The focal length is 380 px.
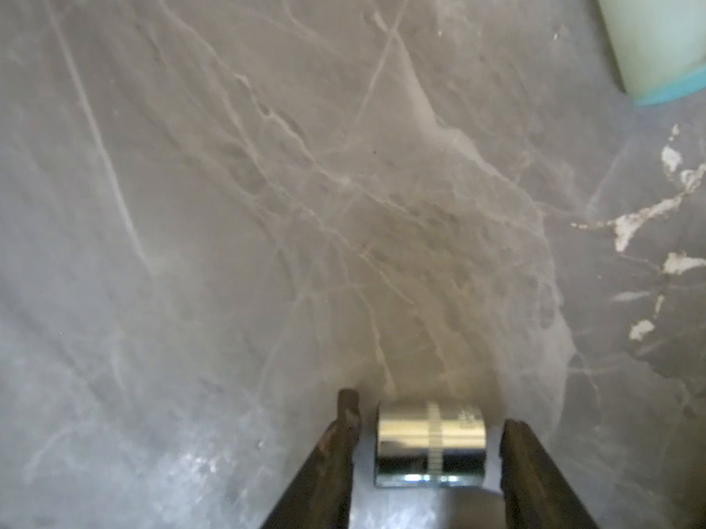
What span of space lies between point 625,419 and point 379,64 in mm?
113

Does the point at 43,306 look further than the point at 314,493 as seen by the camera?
Yes

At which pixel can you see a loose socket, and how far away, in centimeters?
[431, 443], 9.1 centimeters

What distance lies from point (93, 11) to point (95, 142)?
28 mm

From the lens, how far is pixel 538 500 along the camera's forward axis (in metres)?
0.067

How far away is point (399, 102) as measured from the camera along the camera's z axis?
9.3 cm

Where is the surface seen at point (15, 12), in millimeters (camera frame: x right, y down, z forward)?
(-75, -54, 97)

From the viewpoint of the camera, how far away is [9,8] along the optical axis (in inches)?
3.81

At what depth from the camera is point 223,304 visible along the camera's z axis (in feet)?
0.334

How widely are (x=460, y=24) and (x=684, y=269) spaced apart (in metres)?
0.090

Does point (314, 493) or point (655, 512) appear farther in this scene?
point (655, 512)

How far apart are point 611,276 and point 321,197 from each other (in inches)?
3.19

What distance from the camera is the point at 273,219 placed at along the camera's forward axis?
99 mm

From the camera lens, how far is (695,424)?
0.098 m

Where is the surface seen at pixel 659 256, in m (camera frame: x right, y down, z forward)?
(0.086, -0.002, 0.093)

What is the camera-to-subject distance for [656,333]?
96 mm

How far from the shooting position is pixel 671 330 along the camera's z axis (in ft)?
0.312
